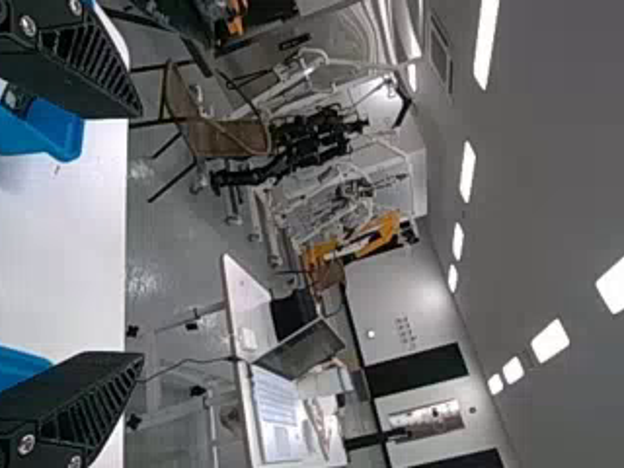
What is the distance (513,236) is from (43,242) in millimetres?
5240

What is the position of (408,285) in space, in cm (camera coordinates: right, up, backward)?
(188.3, -101.4, -839.5)

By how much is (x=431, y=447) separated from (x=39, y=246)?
9.34 metres

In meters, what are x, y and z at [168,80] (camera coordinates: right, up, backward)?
(-0.686, 0.732, -1.989)

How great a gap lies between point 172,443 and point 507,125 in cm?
396.4

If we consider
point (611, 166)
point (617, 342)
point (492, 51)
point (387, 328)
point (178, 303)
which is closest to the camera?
point (178, 303)

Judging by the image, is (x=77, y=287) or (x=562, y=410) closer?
(x=77, y=287)

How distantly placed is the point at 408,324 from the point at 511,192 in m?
4.36

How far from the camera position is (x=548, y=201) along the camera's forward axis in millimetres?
3842

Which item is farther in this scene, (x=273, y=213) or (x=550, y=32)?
(x=273, y=213)

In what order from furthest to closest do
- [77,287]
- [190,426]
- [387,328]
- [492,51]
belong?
[387,328] → [492,51] → [190,426] → [77,287]

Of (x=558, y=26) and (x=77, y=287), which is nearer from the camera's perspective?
(x=77, y=287)

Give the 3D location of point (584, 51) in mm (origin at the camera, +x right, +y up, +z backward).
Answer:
(1710, 1151, -2701)

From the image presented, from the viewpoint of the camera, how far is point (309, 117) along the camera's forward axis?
323.8 centimetres

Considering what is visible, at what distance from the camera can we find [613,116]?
8.622ft

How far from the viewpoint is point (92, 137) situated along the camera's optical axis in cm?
62.8

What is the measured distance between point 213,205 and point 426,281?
5.90m

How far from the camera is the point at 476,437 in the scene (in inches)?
327.66

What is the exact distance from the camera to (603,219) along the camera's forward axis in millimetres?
3095

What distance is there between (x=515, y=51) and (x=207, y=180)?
9.025 ft

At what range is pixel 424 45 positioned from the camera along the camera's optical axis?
5738 mm

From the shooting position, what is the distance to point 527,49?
3.35 m

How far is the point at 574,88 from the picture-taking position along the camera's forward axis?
293.3cm
